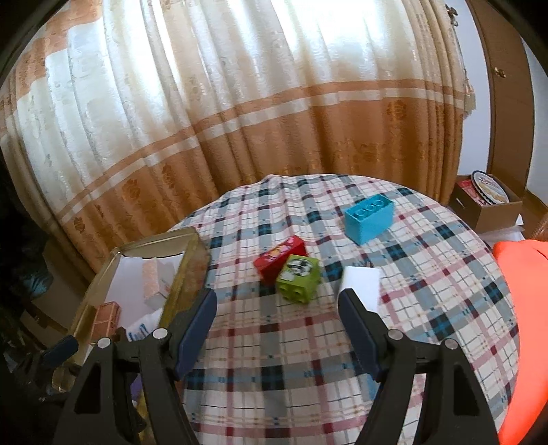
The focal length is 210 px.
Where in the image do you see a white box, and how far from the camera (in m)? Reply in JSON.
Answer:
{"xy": [361, 286], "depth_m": 0.184}

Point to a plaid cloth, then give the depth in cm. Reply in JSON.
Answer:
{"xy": [428, 308], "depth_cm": 15.5}

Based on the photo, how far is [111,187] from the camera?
1.781ft

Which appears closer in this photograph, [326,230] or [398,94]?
[326,230]

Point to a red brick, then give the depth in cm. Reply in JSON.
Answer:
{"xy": [279, 258], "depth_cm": 23.0}

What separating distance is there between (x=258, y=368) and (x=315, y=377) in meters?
0.053

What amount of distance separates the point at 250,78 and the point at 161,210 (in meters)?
0.559

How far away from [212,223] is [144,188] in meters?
0.476

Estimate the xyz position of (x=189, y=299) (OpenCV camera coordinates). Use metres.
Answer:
(-0.099, 0.072, 0.218)

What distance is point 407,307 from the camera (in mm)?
167

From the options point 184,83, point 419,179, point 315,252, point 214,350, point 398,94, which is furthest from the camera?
point 419,179

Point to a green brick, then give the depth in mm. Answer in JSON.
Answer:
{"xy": [298, 278], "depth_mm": 200}

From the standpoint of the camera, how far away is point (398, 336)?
0.220ft

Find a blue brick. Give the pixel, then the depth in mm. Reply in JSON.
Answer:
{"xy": [369, 217], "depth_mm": 226}

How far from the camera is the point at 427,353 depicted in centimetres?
5.9

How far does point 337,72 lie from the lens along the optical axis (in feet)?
1.544

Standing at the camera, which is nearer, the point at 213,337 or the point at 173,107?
the point at 213,337

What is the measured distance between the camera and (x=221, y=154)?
555 mm

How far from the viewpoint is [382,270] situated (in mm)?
210

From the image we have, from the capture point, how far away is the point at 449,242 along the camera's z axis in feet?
0.639

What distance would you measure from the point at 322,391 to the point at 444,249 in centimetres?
20.6

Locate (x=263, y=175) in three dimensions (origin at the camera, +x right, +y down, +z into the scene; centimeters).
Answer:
(-3.4, -17.2, 58.1)
